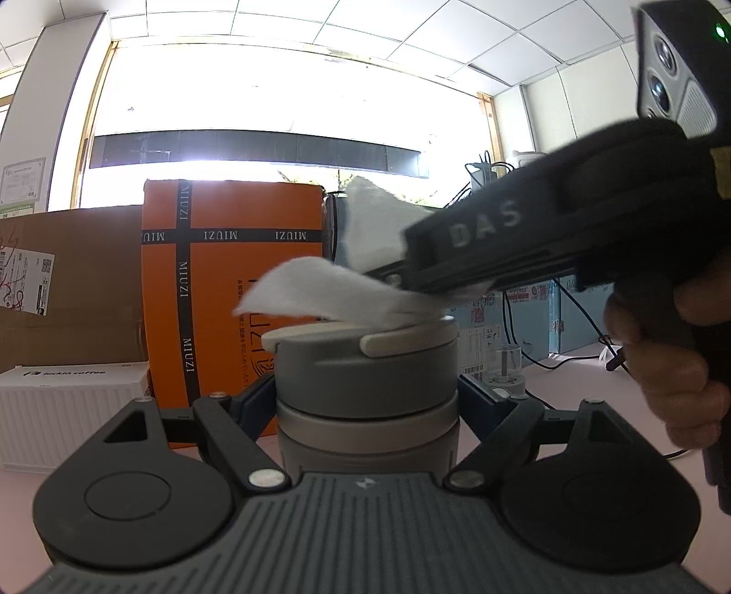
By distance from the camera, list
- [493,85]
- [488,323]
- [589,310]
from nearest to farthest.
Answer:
[488,323] → [589,310] → [493,85]

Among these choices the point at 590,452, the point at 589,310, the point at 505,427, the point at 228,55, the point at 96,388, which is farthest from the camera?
the point at 228,55

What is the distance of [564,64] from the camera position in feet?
6.793

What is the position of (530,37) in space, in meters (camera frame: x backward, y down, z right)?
(-1.822, -1.987, 1.253)

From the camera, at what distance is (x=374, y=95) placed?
2.949 meters

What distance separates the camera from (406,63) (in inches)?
94.35

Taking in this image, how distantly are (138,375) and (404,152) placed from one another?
4.285 metres

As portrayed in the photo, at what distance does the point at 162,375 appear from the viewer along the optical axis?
0.316m

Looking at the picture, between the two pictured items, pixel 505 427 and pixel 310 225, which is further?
pixel 310 225

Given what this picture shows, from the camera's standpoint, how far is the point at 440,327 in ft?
0.356

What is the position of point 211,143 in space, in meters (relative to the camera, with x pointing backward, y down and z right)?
(-3.146, -1.660, -1.666)

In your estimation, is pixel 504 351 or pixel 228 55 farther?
pixel 228 55

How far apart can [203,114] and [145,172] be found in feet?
2.795

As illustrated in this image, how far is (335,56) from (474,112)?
1.591 metres

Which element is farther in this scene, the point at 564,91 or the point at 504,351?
the point at 564,91

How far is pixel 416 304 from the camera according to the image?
10.5 cm

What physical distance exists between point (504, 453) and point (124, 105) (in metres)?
3.756

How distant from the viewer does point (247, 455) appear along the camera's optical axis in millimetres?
68

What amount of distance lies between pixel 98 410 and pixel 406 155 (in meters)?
4.339

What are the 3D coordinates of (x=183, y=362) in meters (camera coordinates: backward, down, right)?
(-0.329, 0.070, -0.198)

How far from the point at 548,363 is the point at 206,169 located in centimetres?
358.8

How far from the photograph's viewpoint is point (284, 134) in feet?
11.419

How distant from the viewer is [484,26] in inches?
70.52
